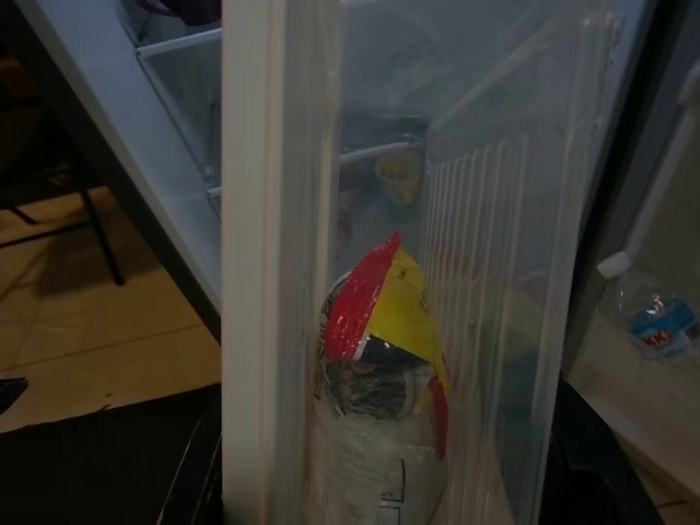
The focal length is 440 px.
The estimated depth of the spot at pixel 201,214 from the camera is 545 millimeters.
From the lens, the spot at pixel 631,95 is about 431 millimeters away.
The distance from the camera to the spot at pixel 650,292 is 505 millimeters.
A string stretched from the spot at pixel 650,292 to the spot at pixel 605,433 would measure 529 millimeters.
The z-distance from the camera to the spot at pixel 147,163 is 398 millimeters.
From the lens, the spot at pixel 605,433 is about 69 millimeters away.
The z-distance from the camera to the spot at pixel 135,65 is 428 millimeters.
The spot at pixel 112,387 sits 1020 millimeters from the camera.
